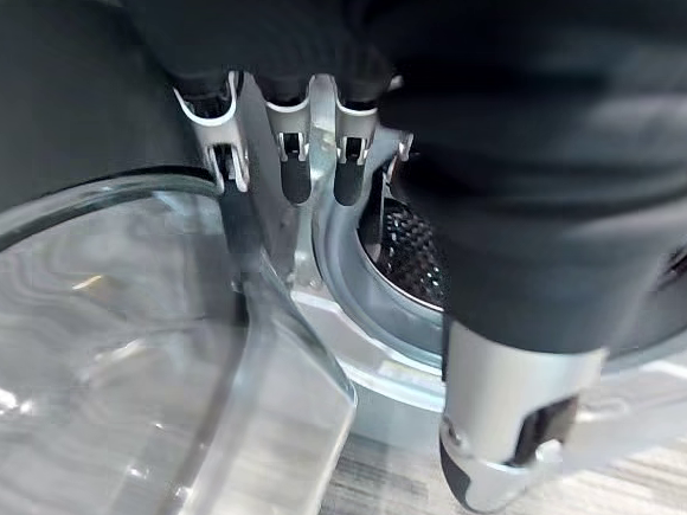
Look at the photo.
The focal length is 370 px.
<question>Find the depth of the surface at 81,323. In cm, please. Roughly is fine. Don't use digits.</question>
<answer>nineteen centimetres</answer>
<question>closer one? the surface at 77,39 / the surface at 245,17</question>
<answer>the surface at 245,17</answer>
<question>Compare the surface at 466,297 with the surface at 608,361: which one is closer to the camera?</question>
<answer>the surface at 466,297</answer>
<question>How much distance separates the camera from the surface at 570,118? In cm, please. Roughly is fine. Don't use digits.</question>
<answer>five centimetres</answer>
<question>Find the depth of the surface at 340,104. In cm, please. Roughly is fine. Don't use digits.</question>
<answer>thirteen centimetres</answer>
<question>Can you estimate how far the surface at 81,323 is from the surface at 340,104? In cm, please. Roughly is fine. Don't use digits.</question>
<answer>seventeen centimetres</answer>
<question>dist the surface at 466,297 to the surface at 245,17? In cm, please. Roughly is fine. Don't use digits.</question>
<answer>six centimetres</answer>
